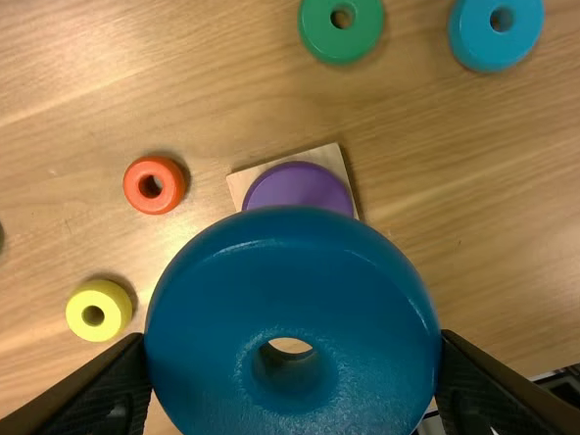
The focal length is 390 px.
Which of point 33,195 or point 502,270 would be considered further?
point 502,270

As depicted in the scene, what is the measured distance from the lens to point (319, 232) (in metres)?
0.074

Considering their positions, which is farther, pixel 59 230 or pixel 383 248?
pixel 59 230

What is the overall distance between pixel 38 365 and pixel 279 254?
13.64 inches

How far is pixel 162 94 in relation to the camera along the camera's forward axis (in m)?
0.278

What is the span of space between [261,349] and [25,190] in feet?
0.933

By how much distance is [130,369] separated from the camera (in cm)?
7.2

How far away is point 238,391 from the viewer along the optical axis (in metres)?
0.082

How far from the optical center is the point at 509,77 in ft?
0.930

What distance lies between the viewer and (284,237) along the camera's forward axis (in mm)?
72

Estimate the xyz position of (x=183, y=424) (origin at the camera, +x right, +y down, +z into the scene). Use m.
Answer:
(-0.024, 0.047, 0.085)

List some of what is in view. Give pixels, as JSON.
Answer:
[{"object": "orange ring", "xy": [141, 187]}, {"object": "yellow ring", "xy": [106, 296]}, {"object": "dark blue ring", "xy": [291, 267]}]

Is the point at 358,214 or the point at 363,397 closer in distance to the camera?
the point at 363,397

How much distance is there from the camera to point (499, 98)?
28.6 centimetres

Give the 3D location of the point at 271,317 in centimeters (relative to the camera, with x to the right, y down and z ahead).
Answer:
(-0.4, 2.0, 7.6)

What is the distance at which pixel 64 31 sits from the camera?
0.267 meters

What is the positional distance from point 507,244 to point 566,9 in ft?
0.578

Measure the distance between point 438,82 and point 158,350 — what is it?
0.276 m
